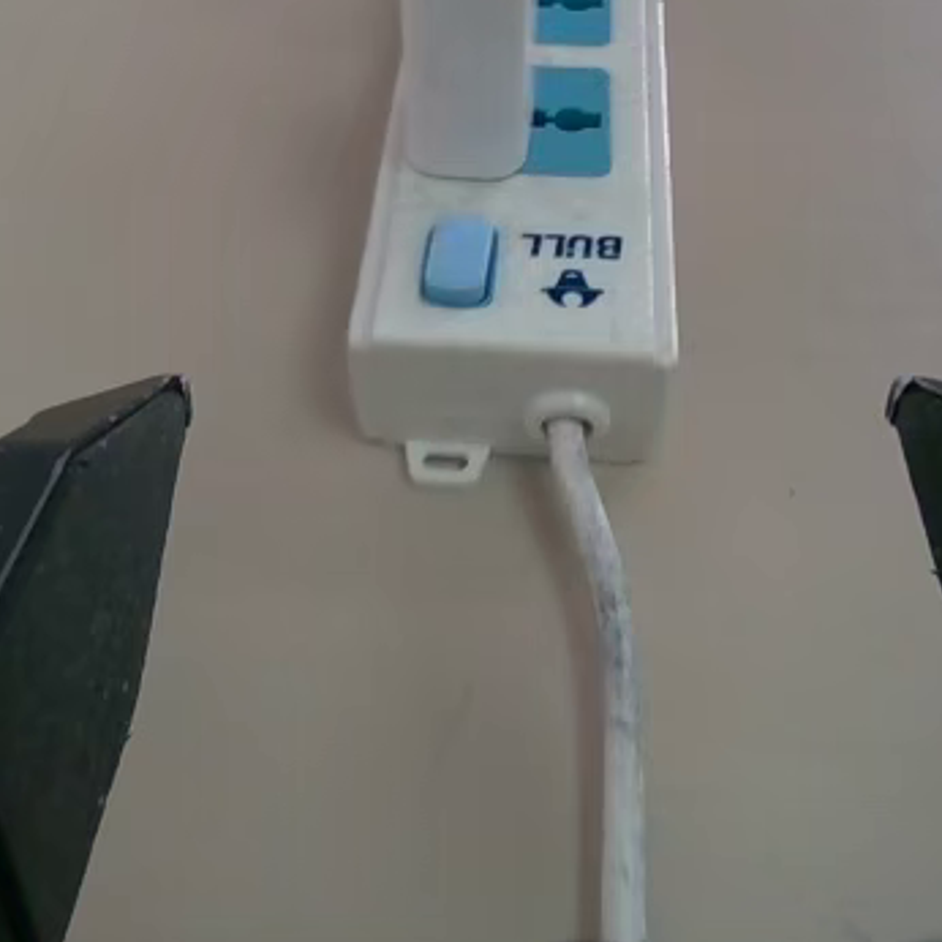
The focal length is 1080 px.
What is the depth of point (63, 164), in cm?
25.6
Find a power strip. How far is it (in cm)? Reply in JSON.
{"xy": [518, 300], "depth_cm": 18.5}
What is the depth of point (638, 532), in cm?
19.8
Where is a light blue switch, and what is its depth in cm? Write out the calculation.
Pixel: (464, 240)
Edges: (426, 261), (494, 261)
Size in the image = 494 - 426 = 68 px
Actual size ≈ 1.2 cm
Distance = focal length · actual size / size in the image = 1080 · 1.2 / 68 = 19.1 cm
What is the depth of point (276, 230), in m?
0.242
